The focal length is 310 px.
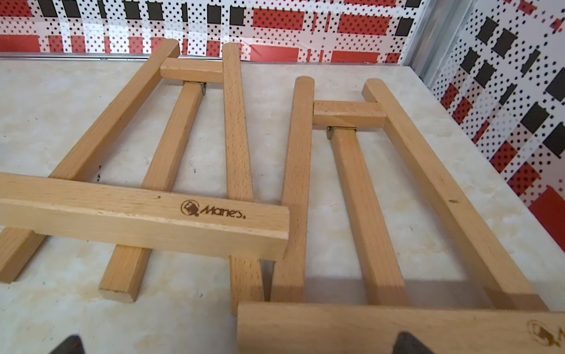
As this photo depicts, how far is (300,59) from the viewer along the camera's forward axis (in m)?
0.457

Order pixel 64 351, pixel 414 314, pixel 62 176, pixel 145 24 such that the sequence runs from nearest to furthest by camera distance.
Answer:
pixel 64 351 → pixel 414 314 → pixel 62 176 → pixel 145 24

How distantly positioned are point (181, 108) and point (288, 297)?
0.194 meters

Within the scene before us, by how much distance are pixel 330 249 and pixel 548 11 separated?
0.301 meters

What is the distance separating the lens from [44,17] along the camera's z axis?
0.371 m

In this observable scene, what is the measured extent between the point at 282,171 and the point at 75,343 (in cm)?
20.8

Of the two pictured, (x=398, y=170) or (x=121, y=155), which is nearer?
(x=121, y=155)

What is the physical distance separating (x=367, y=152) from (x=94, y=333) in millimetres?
258

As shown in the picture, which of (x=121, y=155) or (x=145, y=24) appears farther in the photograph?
(x=145, y=24)

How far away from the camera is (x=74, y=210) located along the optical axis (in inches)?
6.33

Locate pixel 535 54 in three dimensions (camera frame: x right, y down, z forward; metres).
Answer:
(0.238, -0.109, 0.345)

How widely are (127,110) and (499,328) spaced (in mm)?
283

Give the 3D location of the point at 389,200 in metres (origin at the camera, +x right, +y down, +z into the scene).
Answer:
(0.085, 0.018, 0.272)

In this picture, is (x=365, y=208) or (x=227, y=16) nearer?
(x=365, y=208)

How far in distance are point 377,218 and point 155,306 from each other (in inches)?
6.35

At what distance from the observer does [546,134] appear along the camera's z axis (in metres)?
0.336

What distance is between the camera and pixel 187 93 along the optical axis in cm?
30.5

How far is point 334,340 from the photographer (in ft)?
0.467

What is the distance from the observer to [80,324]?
16.2 cm

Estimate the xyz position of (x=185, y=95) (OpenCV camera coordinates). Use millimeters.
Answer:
(-100, -77, 303)

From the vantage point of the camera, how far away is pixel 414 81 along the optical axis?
41.8 cm

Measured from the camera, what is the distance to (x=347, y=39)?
0.454 meters

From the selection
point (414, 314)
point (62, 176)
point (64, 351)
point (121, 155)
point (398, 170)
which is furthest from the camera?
point (398, 170)
